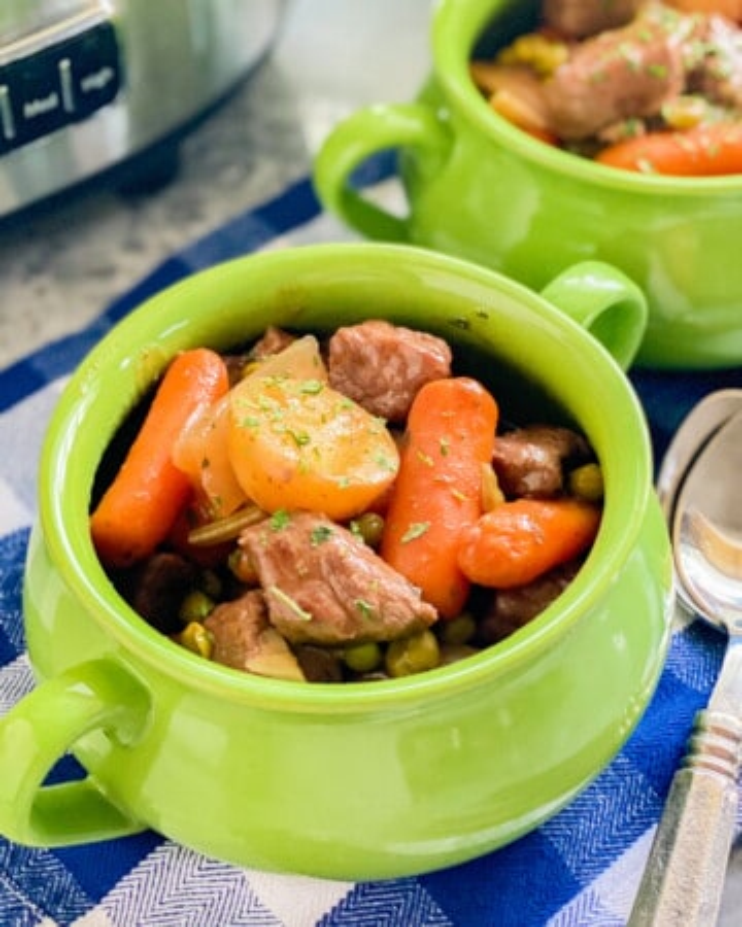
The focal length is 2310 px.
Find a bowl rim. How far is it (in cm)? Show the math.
Position in the image: (299, 693)
Edges: (40, 483), (646, 507)
Span in pixels = sqrt((646 - 40)**2 + (507 - 483)**2) = 606 px
Actual span ~ 11.2 cm
Depth = focal length * actual span / span in pixels = 2310 * 11.2 / 606 = 42.7 cm
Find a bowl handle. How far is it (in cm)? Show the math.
Position in the image: (367, 145)
Edges: (336, 213), (419, 104)
Span in pixels = sqrt((419 - 336)**2 + (213 - 104)**2) = 137 px
Actual span ~ 3.3 cm
Depth = focal length * actual span / span in pixels = 2310 * 3.3 / 137 = 55.6 cm
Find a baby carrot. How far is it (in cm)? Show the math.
Position in the image: (440, 487)
Edges: (423, 596), (456, 378)
Span in pixels = sqrt((456 - 423)**2 + (596 - 378)**2) = 220 px
Actual span ~ 4.4 cm
Depth = focal length * actual span / span in pixels = 2310 * 4.4 / 220 = 46.2 cm
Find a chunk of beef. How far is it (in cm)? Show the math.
Position in the image: (330, 584)
Edges: (240, 538), (421, 629)
Span in pixels = sqrt((421 - 240)**2 + (629 - 538)**2) = 203 px
Actual span ~ 3.8 cm
Depth = focal length * actual span / span in pixels = 2310 * 3.8 / 203 = 43.2 cm
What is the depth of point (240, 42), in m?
0.611
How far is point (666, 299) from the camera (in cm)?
53.9
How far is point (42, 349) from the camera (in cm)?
57.7
